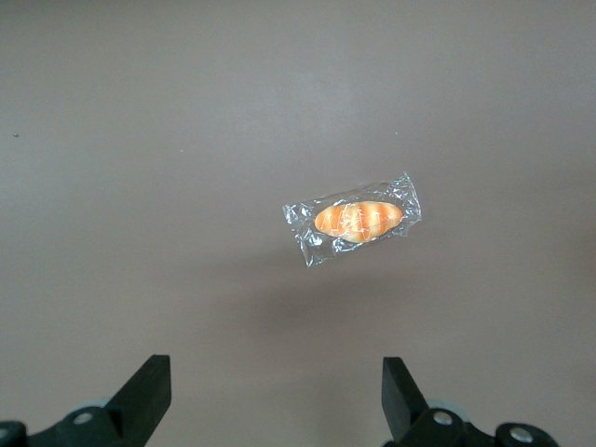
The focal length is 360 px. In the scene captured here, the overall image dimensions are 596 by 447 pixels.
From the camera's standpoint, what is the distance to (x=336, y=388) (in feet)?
2.024

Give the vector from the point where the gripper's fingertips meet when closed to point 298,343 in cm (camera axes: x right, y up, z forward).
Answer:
(0.9, -14.0, 44.2)

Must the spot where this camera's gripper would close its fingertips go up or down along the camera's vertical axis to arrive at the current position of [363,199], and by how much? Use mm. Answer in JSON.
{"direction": "up", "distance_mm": 97}

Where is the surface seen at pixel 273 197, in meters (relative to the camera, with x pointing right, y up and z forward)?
(-0.043, 0.048, 0.572)

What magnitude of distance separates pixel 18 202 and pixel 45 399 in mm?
346

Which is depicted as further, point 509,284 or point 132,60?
point 509,284

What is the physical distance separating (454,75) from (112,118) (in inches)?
20.74

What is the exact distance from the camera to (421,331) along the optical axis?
1.967 feet

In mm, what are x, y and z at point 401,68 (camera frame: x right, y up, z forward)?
(151, 239, 537)

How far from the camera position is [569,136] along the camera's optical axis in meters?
0.548

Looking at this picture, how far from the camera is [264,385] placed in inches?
24.36

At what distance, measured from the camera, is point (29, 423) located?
640 mm

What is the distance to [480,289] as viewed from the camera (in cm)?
58.9

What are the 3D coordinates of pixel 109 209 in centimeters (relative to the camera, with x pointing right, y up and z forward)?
(-30.8, 3.1, 57.9)

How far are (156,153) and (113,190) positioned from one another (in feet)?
0.310

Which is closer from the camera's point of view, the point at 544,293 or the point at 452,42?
the point at 452,42

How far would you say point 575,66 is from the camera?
20.91 inches

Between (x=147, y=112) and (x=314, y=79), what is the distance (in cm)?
26.1

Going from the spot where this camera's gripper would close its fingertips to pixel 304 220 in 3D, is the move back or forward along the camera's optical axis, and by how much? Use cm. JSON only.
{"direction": "forward", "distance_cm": 41.0}

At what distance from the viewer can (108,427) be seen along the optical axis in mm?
102

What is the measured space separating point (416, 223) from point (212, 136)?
0.348 metres

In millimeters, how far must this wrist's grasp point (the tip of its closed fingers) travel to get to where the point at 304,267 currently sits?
424

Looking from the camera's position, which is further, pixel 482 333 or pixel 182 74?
pixel 482 333

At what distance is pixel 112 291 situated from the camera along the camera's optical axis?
1.960 ft
